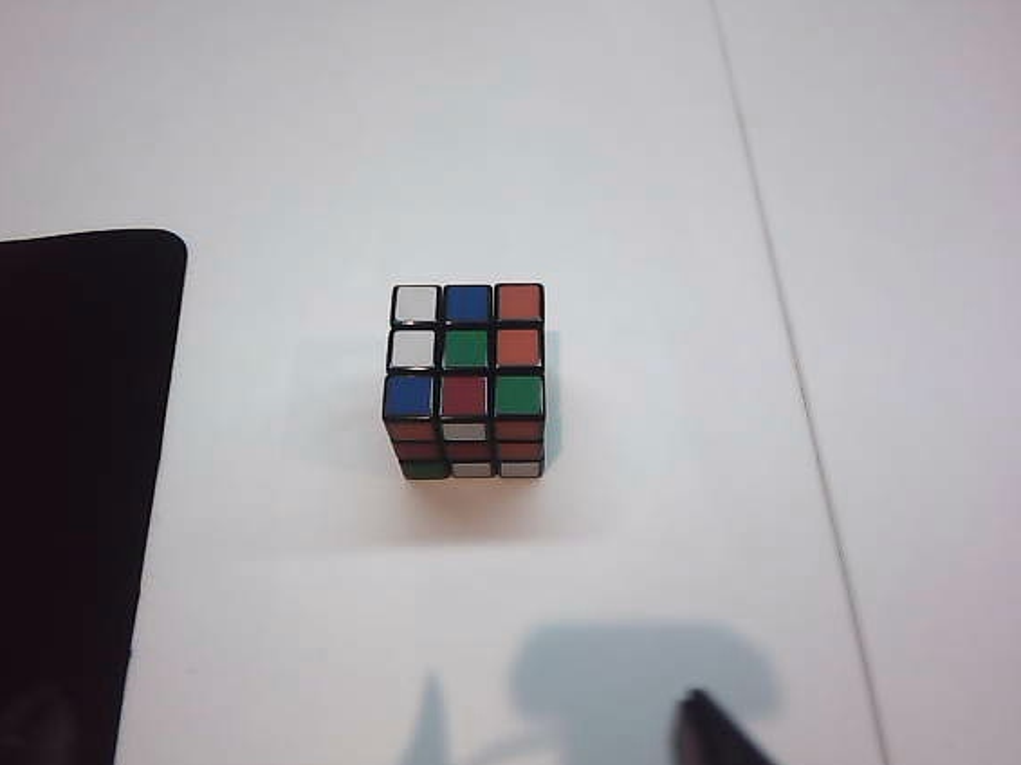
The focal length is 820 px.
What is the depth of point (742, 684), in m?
0.295
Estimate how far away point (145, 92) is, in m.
0.446
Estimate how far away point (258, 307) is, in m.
0.380
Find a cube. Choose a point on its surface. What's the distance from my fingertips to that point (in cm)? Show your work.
Where the fingertips would meet: pixel (377, 719), depth ≈ 9.6 cm
Cube: pixel (466, 412), depth ≈ 28.3 cm
Ahead = object depth - fingertip depth = 28.3 - 9.6 = 18.7 cm
Right of the fingertips ≈ 1.3 cm
Down from the fingertips ≈ -3.3 cm
Total distance = √(ahead² + right² + down²) = √(18.7² + 1.3² + (-3.3)²) = 19.0 cm
